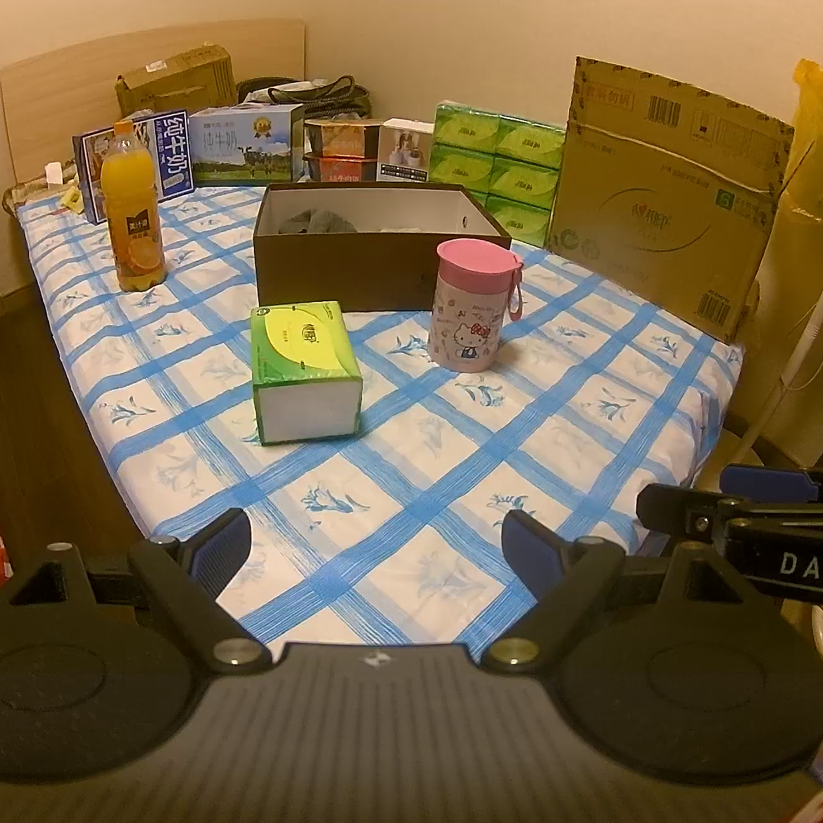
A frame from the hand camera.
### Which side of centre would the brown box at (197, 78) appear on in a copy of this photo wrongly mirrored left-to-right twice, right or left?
Left

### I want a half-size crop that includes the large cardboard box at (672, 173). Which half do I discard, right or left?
Left

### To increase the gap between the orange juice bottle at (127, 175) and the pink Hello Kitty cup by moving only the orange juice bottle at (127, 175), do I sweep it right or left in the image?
Left

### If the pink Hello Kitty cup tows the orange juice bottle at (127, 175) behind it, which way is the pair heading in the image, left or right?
Right

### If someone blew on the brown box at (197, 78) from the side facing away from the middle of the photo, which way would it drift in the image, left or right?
Right

